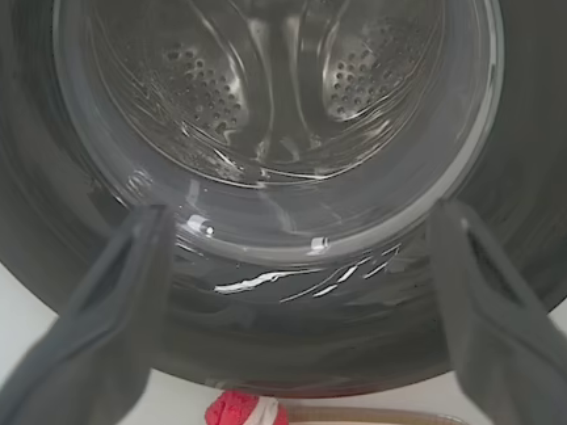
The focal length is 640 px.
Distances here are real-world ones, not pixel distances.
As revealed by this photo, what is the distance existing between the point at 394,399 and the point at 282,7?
1.220 feet

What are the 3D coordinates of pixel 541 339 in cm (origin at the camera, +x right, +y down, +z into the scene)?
(3.0, 1.5, 7.4)

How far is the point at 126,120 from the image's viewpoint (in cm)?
50.1

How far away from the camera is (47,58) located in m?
0.450

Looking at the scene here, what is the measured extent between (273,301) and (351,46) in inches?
8.14

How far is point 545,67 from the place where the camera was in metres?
0.424

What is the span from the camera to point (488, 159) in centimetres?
46.4

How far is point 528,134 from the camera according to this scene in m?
0.447

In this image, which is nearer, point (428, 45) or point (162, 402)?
point (428, 45)

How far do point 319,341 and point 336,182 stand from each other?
127 millimetres

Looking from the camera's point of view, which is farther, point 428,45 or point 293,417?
point 293,417

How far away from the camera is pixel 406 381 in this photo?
0.505 m

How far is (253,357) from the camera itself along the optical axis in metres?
0.515

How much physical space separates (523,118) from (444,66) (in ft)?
0.223

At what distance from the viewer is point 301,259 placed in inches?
20.53

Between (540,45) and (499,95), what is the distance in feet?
0.144

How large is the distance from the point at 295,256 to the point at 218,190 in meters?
0.084

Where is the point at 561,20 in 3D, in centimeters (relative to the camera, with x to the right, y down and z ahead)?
(18.3, -12.6, 40.7)

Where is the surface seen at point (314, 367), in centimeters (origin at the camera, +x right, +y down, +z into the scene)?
(2.5, 12.2, 51.4)

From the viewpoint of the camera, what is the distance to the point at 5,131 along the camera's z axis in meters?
0.448
